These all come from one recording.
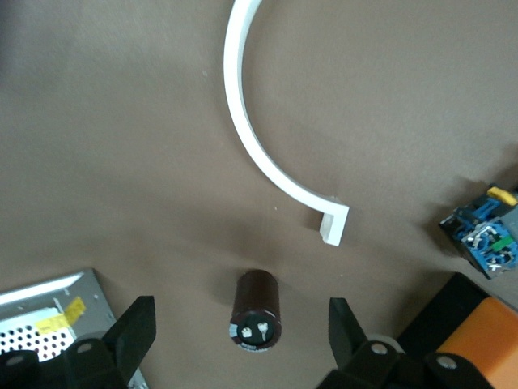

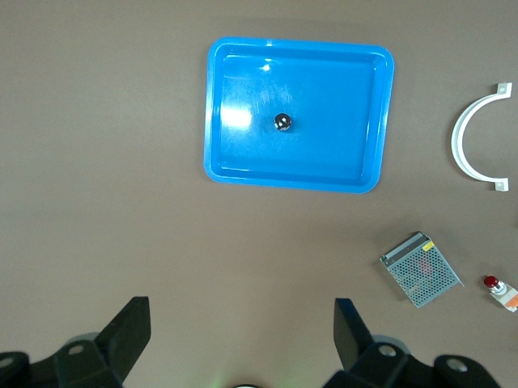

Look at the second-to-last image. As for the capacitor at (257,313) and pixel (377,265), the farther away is pixel (377,265).
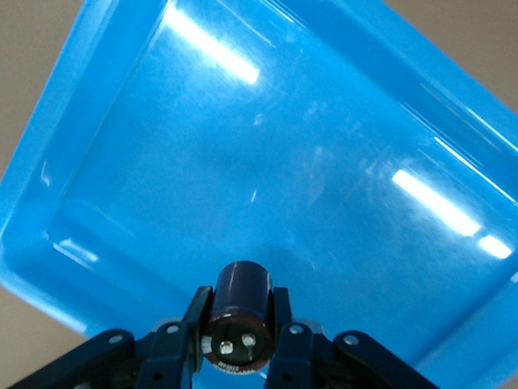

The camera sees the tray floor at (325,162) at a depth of 20.0 cm.
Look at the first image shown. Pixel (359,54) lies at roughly 18.0 cm from the camera.
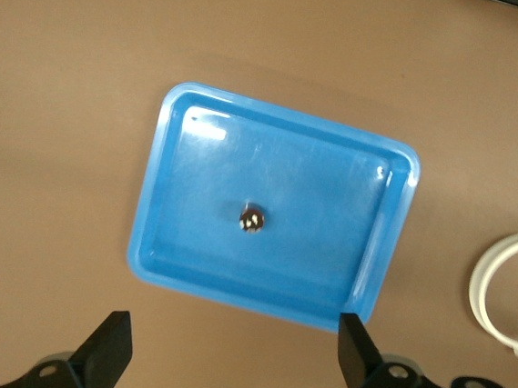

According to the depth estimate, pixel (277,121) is 44.9 cm from the camera.
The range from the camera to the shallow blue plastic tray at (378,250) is 47.1 cm.
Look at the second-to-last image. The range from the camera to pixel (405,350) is 23.8 cm.
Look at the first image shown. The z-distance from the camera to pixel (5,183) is 20.6 cm.
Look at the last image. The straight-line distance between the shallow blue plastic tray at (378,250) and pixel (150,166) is 31.8 cm.
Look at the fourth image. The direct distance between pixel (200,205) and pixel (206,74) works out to 17.0 cm.
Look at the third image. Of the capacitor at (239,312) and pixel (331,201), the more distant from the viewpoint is pixel (331,201).
